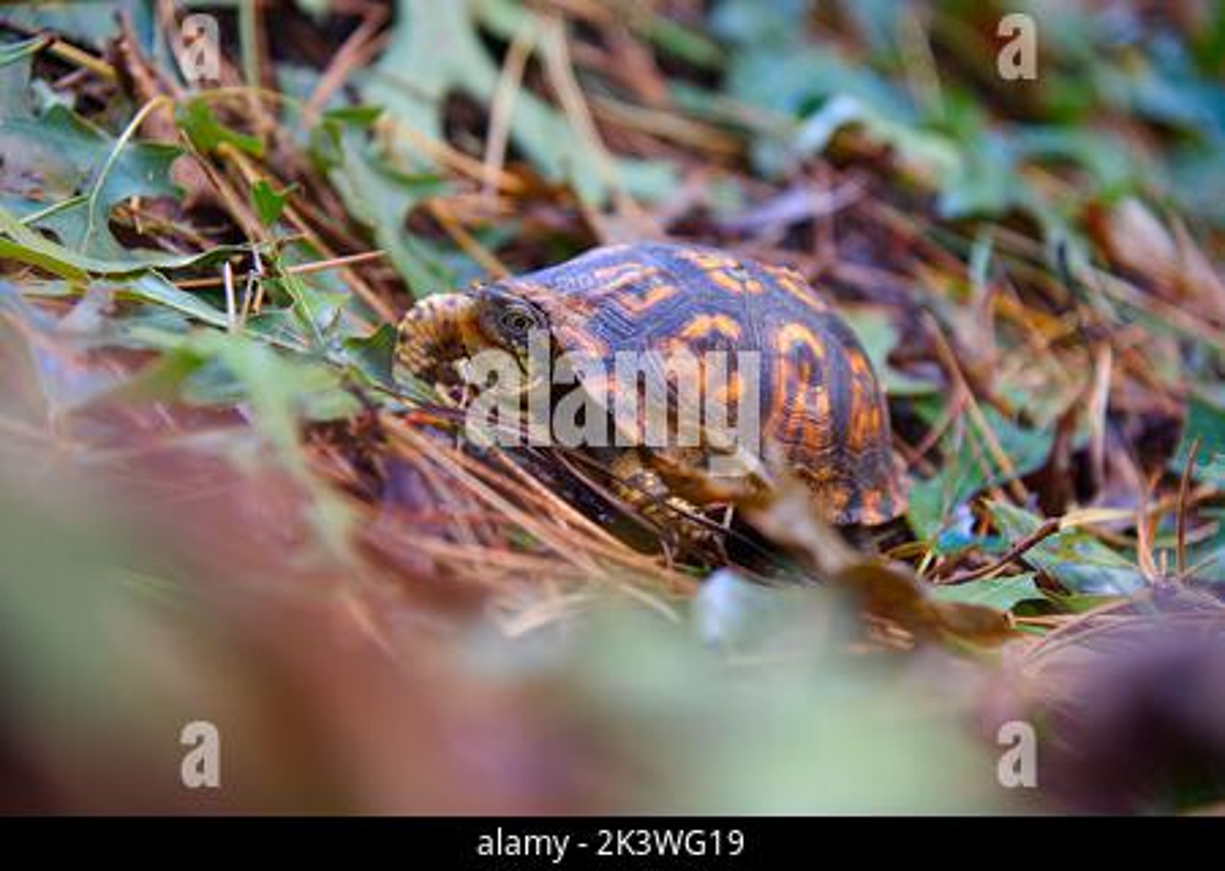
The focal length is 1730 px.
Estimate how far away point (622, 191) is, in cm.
70.2
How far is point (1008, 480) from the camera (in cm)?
59.1
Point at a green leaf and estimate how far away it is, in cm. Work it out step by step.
Pixel: (382, 202)
Endpoints: (328, 121), (442, 289)
Size in the image = √((442 − 328)² + (289 − 121)²) = 203 px
Physical size ≈ 7.0 cm
Depth = focal length × physical size ÷ size in the image = 1730 × 7.0 ÷ 203 = 59.7 cm
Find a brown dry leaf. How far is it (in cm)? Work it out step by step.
Pixel: (872, 575)
Endpoints: (752, 507), (1000, 643)
Size in the image = √((1000 − 752)² + (643 − 507)²) = 283 px
Physical size ≈ 7.0 cm
Depth = focal length × physical size ÷ size in the image = 1730 × 7.0 ÷ 283 = 42.8 cm
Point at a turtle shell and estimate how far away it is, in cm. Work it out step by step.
Pixel: (739, 319)
Endpoints: (575, 259), (902, 477)
Size in the image = √((902 − 575)² + (477 − 259)²) = 393 px
Physical size ≈ 12.4 cm
Depth = focal length × physical size ÷ size in the image = 1730 × 12.4 ÷ 393 = 54.6 cm
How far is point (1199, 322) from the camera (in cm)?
71.9
